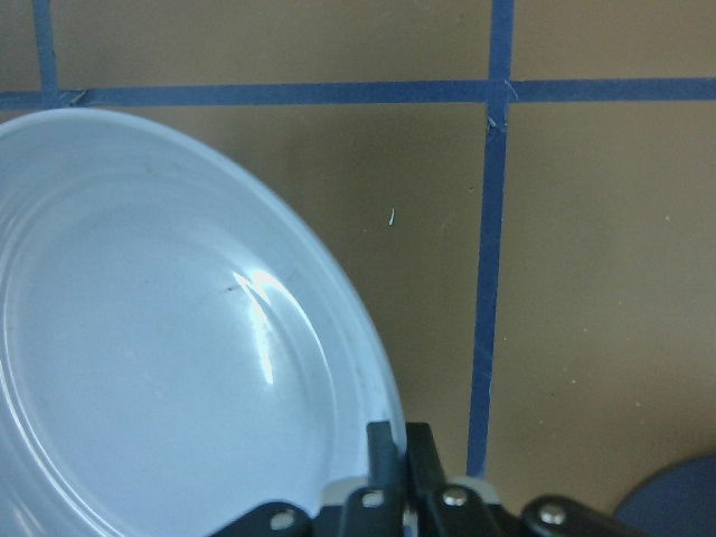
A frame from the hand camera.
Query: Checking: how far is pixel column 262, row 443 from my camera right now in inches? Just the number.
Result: 7.3
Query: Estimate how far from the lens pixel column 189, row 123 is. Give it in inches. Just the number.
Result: 10.7
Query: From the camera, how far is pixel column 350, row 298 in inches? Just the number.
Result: 7.1
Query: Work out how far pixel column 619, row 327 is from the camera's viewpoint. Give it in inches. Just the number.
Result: 10.1
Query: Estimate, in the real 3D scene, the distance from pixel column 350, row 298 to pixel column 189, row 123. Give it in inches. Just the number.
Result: 6.0
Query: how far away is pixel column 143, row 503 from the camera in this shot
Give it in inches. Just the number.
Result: 7.7
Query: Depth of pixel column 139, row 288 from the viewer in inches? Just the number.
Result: 7.2
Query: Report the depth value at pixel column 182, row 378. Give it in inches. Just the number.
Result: 7.4
